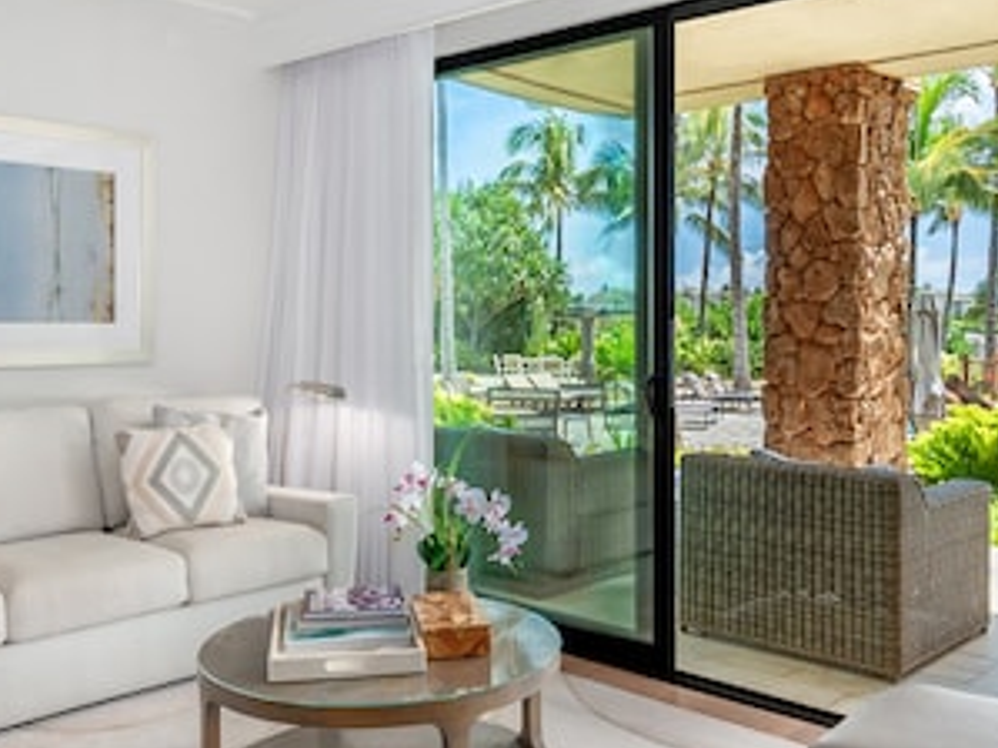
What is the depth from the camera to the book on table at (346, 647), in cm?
272.9
